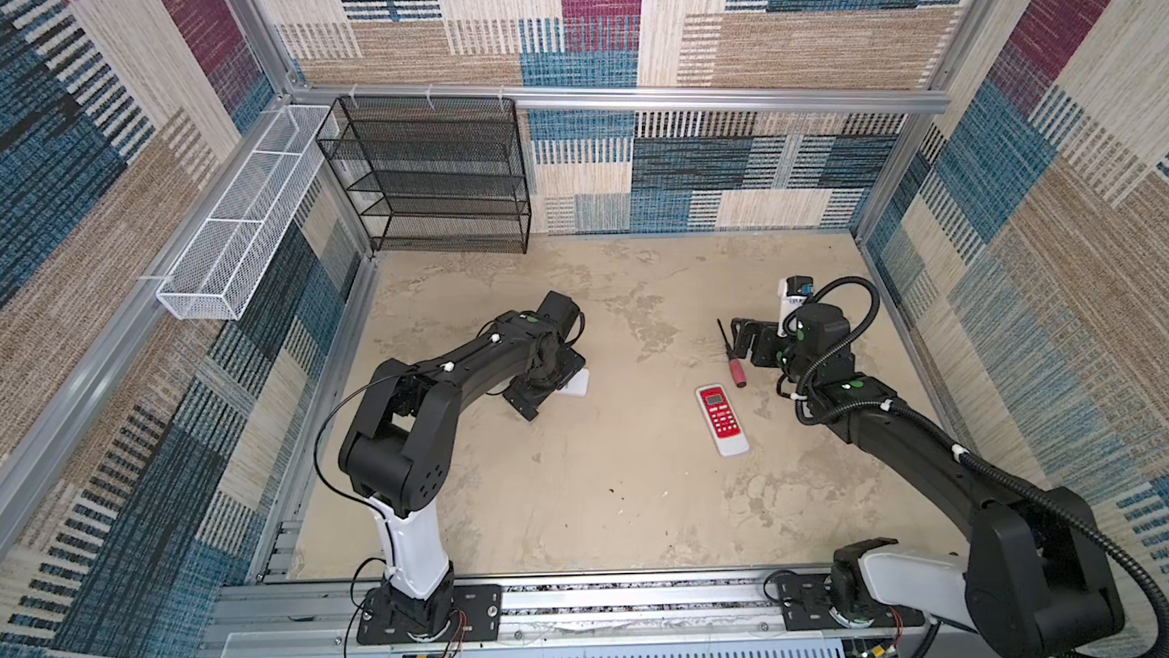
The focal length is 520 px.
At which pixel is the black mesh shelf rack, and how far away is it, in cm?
(421, 174), 112.5 cm
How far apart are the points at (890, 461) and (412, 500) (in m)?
0.504
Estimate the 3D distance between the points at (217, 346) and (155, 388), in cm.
11.4
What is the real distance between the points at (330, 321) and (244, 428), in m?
0.316
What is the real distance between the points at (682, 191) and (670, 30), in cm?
37.2
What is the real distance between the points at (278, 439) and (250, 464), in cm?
8.2
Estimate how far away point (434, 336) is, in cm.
106.3
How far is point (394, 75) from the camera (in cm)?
94.8
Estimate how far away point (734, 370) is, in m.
0.990
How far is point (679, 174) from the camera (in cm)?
115.3
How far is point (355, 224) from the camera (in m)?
1.199
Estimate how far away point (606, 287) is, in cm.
114.1
